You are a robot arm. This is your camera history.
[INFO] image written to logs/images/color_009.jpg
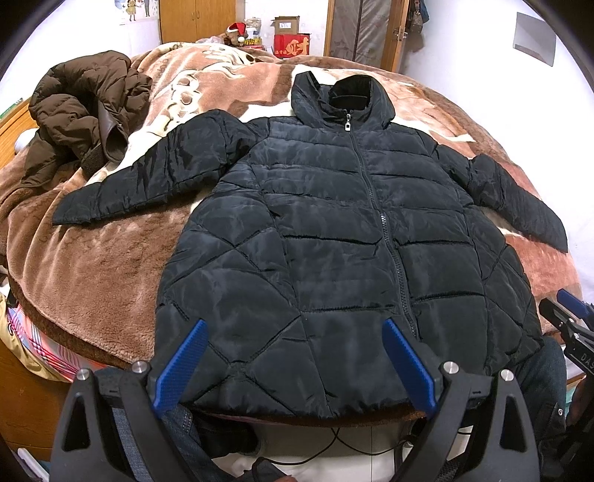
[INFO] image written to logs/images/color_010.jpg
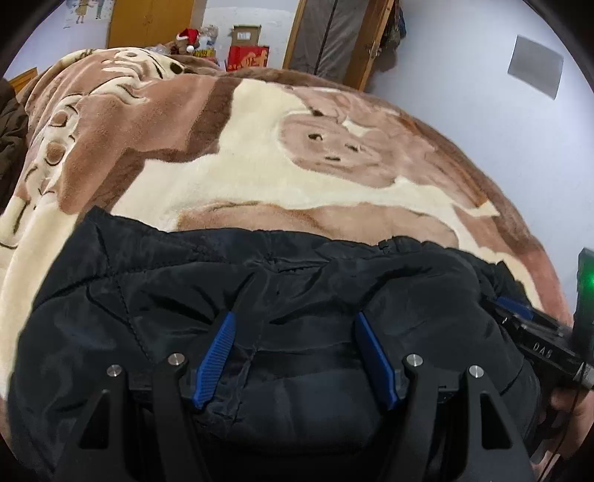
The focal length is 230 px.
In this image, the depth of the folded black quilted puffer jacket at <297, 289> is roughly 5.5 inches.
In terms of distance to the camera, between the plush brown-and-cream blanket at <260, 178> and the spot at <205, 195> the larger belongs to the plush brown-and-cream blanket at <260, 178>.
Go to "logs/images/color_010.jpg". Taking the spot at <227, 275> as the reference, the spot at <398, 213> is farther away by 6.7 inches.
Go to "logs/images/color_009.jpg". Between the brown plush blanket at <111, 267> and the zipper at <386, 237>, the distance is 14.6 inches.
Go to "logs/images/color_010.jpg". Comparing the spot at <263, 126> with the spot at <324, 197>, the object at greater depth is the spot at <263, 126>.
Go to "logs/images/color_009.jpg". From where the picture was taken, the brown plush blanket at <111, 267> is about 9.5 inches away.
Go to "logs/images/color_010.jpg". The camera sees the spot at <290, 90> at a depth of 18.2 inches.
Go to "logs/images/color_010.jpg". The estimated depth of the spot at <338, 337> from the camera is 4.7 inches.
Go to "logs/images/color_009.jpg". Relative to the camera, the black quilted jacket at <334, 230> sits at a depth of 10.5 inches.
